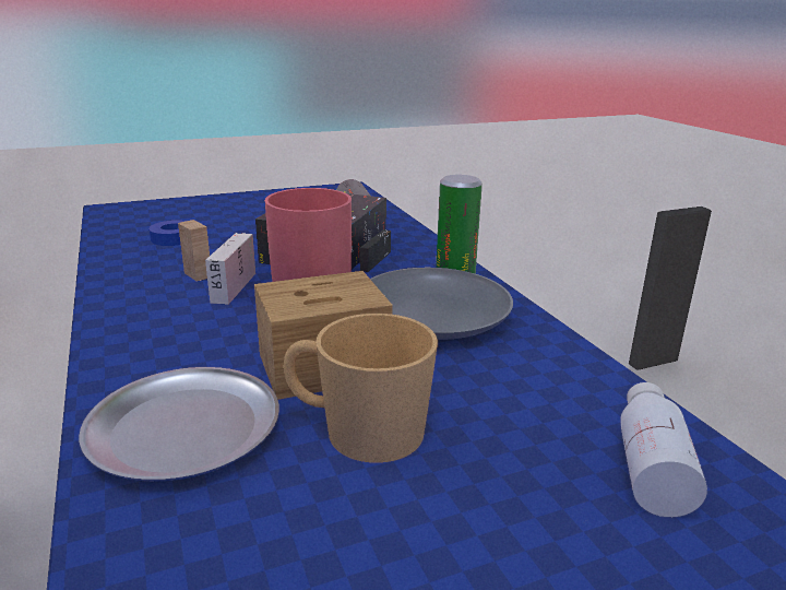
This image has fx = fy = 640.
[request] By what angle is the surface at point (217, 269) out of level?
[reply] 90°
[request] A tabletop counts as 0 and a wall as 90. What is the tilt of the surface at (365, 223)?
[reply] 89°
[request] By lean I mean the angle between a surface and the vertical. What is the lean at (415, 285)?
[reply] 60°
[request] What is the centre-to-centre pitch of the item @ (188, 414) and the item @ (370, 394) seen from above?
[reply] 6.4in
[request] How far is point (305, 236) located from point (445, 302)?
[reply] 7.6in
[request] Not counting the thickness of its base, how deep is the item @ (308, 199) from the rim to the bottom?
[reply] 4.7in
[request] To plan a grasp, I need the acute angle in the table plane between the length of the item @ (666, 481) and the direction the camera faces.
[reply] 12°
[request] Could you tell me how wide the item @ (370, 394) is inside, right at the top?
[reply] 3.5in
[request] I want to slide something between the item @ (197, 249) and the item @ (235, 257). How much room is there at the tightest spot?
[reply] 1.1in
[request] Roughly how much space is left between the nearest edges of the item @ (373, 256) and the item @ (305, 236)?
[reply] 2.5in
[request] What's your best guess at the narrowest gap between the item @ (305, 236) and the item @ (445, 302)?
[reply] 0.5in
